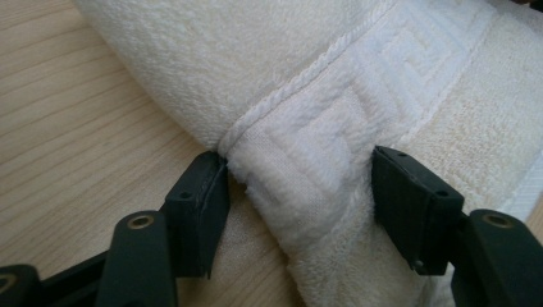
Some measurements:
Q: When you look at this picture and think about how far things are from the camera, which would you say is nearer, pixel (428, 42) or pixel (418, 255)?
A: Pixel (418, 255).
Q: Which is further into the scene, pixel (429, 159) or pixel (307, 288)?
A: Pixel (429, 159).
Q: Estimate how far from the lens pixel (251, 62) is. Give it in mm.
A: 94 mm.
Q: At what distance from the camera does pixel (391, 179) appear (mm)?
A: 86 mm.
